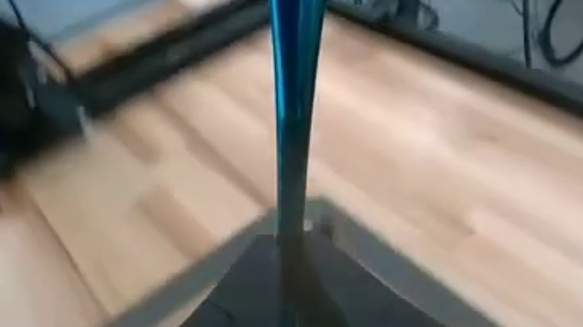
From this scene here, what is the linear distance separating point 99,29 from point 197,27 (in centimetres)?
13.6

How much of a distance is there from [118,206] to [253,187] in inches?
4.45

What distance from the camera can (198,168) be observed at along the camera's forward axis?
44.6cm

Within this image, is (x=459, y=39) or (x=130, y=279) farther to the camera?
(x=459, y=39)

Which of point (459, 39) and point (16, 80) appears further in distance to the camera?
point (459, 39)

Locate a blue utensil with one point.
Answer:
(291, 67)

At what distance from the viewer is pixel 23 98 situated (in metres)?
0.46

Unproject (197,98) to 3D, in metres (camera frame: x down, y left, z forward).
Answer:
(-0.067, 0.097, 0.523)

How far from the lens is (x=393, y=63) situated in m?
0.54

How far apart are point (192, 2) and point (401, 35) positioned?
0.906 ft

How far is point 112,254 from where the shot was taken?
38.3 cm

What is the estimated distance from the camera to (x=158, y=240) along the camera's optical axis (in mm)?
390

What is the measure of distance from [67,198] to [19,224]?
44mm

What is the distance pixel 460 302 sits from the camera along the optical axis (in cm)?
33.6

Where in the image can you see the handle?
(286, 220)

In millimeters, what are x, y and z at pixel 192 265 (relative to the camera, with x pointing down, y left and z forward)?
(74, 72, 370)

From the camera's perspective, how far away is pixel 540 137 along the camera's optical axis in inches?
17.23

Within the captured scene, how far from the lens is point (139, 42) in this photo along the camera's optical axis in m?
0.59

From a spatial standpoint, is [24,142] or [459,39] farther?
[459,39]
